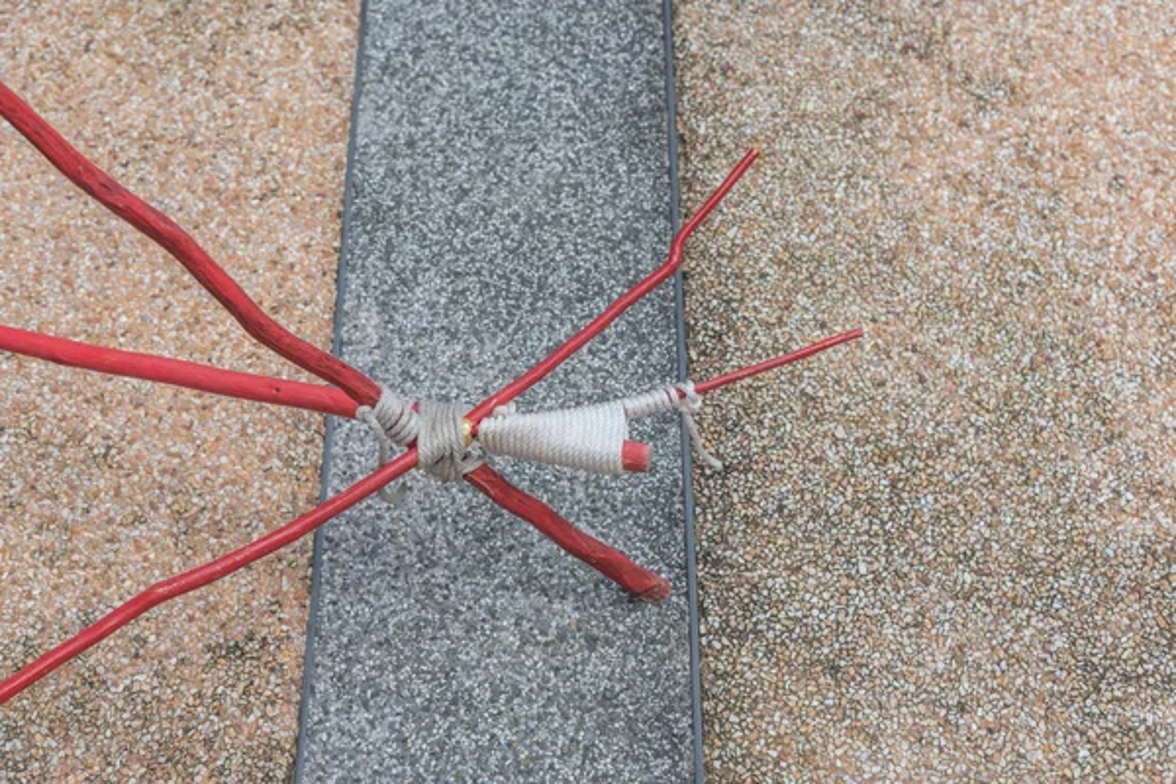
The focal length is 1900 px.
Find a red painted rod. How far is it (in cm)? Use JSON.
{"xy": [616, 304], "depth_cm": 117.0}
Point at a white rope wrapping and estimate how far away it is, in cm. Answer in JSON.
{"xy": [528, 434], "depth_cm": 112.4}
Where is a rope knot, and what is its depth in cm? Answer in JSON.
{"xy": [443, 441], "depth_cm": 112.9}
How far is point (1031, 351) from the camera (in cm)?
143.9
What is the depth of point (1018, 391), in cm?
142.1
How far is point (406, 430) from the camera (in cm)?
113.2
